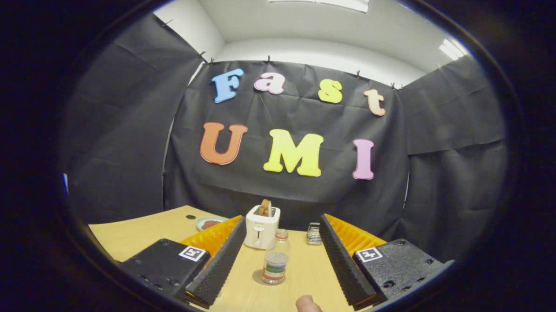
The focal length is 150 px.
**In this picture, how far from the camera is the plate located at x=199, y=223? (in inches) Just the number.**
22.7

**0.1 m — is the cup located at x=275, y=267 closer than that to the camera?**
no

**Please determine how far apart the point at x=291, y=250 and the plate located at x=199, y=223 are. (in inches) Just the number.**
17.0

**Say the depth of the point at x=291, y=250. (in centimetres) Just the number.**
51.0

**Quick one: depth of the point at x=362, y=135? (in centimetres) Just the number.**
90.5

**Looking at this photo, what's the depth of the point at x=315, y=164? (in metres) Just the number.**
0.874

